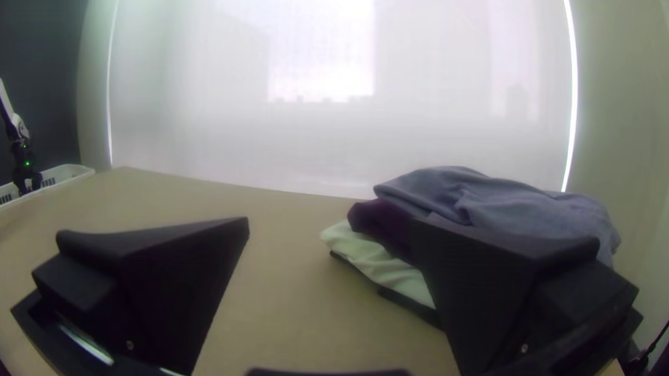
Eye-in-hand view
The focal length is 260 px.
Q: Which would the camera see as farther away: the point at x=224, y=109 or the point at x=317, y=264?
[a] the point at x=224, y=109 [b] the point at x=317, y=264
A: a
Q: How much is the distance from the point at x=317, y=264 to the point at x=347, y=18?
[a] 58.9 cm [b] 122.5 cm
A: a
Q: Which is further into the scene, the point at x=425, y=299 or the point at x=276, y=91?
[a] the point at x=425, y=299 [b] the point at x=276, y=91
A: b
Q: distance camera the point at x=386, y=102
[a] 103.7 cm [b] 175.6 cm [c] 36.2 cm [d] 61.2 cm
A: d
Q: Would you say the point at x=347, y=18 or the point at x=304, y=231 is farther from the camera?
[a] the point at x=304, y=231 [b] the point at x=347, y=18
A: b
